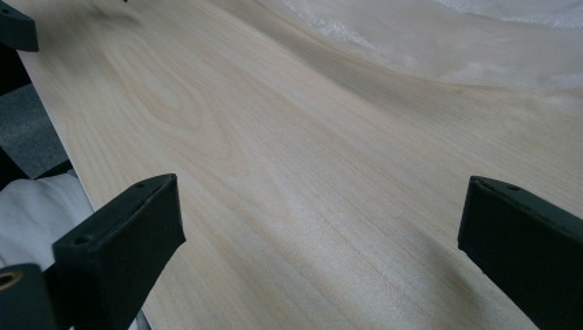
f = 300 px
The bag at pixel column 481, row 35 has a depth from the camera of 6 inches.
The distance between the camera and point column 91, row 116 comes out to 7 inches.
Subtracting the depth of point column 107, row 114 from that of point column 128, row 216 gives -5 inches.
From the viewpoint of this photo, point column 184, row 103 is 7 inches away.
